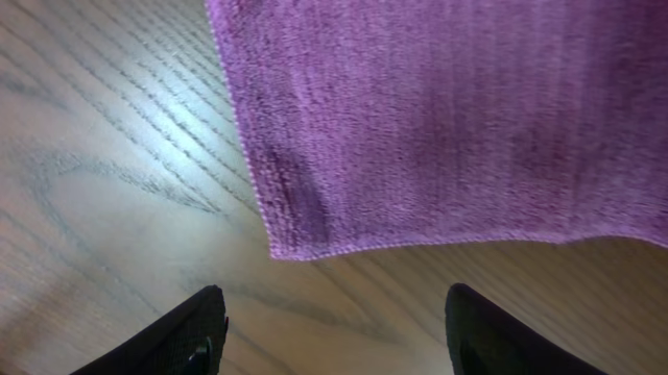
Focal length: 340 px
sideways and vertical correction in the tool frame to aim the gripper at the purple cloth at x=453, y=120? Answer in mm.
Go 46 mm to the right and 41 mm up.
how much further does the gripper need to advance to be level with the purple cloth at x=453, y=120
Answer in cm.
Approx. 5.4 cm.
